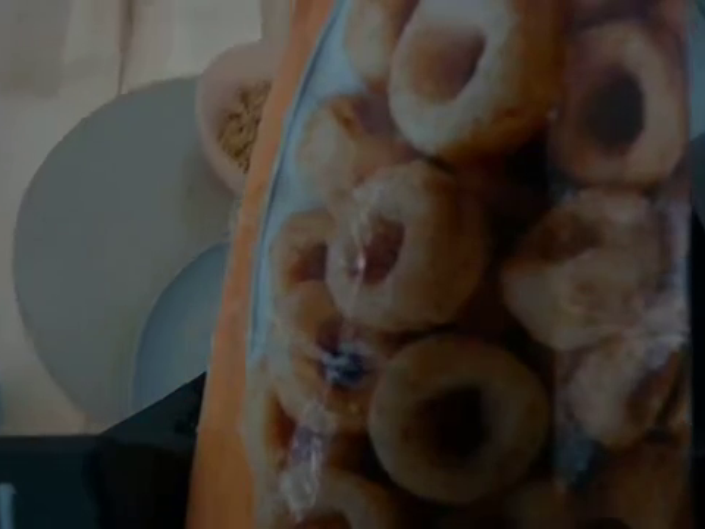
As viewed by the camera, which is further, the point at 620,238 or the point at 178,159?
the point at 178,159

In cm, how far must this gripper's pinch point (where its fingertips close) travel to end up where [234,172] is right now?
31.8

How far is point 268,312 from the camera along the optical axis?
0.225 feet

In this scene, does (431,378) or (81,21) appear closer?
(431,378)

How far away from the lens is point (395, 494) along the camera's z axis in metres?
0.061

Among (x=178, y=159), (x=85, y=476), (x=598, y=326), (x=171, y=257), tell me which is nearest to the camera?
(x=85, y=476)

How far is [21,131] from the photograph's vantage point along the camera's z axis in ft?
1.236

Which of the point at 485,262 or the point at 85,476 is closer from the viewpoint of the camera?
the point at 85,476

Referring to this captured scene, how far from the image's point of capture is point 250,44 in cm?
51.2

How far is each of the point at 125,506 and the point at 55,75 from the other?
48.2 cm

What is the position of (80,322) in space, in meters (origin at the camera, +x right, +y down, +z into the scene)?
(-0.195, 0.041, 0.332)

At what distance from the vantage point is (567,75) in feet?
0.200

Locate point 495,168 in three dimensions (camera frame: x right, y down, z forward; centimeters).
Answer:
(1.8, -1.2, 6.2)

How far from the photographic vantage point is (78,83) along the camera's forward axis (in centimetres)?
41.6

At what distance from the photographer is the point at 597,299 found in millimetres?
59

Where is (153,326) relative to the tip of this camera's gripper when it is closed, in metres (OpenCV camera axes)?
(-0.153, 0.025, 0.231)

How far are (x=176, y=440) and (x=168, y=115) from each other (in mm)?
437

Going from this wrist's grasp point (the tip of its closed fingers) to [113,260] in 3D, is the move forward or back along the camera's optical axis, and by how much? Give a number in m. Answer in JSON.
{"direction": "forward", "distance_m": 0.251}

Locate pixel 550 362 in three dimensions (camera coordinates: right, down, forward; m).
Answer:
(0.025, 0.012, 0.061)

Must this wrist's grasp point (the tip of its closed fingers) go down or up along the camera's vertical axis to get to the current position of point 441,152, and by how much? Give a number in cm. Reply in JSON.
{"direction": "up", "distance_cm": 3.5}

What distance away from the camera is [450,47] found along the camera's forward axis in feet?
0.208

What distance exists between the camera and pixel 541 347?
61mm

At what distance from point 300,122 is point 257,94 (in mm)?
420

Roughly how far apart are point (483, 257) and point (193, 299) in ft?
1.107

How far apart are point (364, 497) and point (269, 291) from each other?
0.100 ft

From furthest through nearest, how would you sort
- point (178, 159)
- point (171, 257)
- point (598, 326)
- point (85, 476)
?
point (178, 159), point (171, 257), point (598, 326), point (85, 476)

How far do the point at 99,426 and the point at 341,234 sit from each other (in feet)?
1.038
